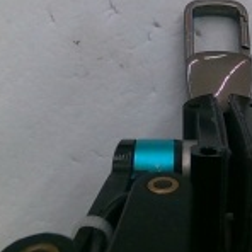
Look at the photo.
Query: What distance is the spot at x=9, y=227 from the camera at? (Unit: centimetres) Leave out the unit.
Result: 11.6
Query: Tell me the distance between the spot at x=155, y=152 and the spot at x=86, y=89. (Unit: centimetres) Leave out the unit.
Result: 4.8
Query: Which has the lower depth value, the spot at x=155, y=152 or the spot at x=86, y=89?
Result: spot at x=155, y=152
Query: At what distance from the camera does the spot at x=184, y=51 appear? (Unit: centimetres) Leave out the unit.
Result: 12.0
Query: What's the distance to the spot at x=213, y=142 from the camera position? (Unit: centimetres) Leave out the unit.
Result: 7.8
